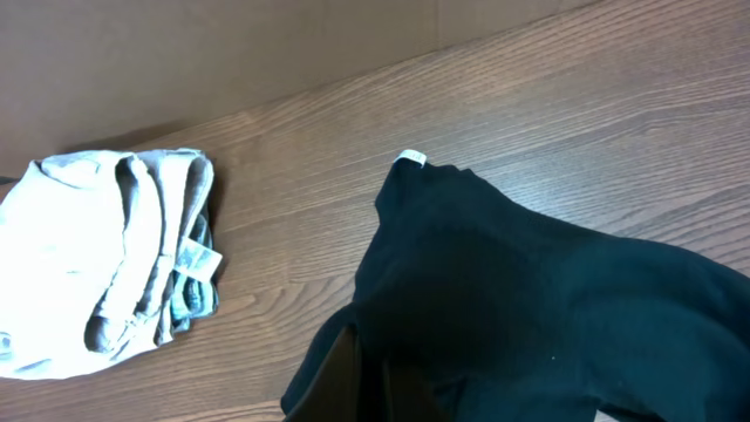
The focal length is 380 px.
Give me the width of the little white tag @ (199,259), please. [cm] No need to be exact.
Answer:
~4 cm
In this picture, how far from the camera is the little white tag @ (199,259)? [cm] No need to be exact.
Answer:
~43 cm
